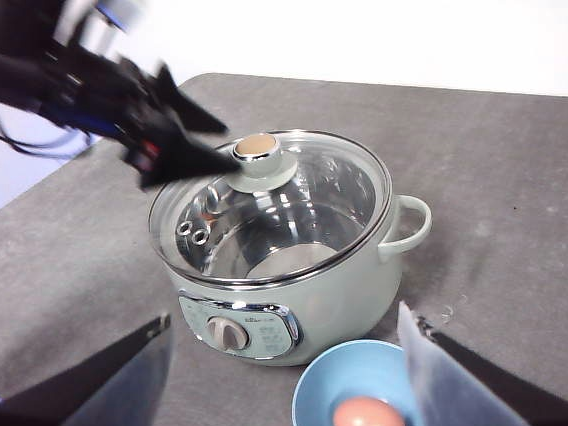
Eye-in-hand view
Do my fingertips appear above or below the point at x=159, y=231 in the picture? Below.
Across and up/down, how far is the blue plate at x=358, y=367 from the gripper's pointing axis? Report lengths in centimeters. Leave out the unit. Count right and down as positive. (6.2, 18.0)
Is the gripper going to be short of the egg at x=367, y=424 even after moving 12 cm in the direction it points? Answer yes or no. Yes.
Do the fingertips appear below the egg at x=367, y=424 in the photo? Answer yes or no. No.
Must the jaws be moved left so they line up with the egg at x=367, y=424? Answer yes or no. No.
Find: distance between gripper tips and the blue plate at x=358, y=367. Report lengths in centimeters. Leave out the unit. 29.0
